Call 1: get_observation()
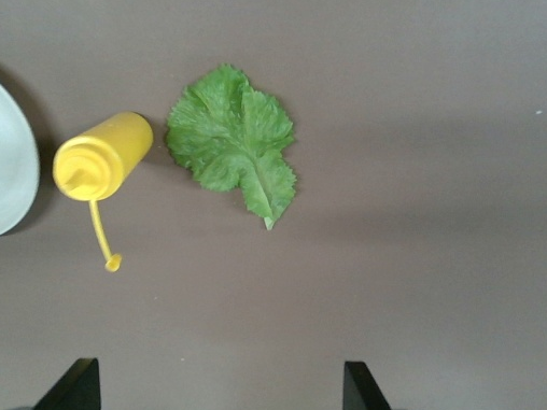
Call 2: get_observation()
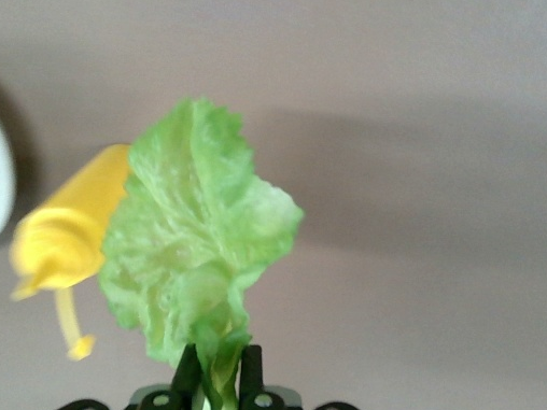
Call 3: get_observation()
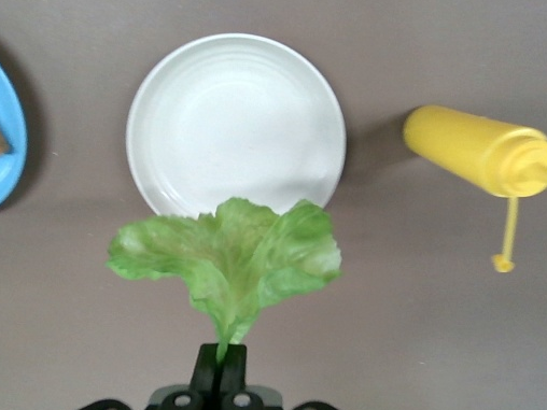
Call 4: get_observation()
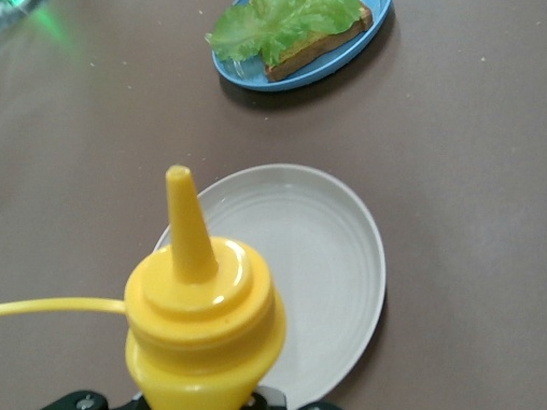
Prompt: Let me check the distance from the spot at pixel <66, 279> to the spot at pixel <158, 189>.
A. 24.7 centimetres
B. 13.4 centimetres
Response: B

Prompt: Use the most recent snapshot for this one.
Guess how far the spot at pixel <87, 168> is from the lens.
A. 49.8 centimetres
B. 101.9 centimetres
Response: A

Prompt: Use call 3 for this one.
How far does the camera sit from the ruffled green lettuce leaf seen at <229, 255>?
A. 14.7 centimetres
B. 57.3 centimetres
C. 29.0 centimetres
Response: A

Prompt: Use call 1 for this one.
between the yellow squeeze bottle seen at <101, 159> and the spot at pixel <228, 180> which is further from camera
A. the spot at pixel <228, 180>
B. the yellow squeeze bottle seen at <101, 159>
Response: A

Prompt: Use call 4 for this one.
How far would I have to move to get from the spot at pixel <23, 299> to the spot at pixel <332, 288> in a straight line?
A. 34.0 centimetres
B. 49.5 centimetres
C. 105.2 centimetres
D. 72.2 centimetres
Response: A

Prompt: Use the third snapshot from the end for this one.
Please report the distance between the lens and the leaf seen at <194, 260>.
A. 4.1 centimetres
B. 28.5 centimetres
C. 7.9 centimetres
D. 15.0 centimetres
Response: D

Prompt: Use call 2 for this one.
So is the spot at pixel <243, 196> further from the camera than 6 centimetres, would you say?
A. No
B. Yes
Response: B

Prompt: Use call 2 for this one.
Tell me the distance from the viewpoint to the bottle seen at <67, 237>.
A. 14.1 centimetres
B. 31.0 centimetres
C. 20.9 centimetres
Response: C

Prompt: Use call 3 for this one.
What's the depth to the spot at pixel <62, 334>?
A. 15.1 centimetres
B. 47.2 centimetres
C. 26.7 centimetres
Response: B

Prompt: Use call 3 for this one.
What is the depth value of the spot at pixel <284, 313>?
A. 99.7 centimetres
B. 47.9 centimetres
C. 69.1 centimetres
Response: B

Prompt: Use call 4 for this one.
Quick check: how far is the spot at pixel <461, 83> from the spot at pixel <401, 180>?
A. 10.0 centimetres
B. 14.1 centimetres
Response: A

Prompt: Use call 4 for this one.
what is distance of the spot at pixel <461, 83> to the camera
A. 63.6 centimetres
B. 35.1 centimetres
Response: B

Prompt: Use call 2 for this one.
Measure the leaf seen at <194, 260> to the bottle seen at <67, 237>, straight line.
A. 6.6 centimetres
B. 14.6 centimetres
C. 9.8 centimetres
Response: C

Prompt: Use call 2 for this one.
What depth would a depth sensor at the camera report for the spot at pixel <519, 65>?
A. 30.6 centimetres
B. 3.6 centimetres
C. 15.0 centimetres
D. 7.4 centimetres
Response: A

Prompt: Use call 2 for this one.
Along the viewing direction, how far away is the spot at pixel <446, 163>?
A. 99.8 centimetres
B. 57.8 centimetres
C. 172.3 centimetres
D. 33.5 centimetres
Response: D

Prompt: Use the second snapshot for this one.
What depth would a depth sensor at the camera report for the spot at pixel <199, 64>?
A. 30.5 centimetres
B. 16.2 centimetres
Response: A

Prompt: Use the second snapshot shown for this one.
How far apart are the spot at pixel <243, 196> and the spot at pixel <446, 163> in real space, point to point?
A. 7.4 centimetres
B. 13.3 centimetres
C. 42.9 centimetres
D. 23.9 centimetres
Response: D

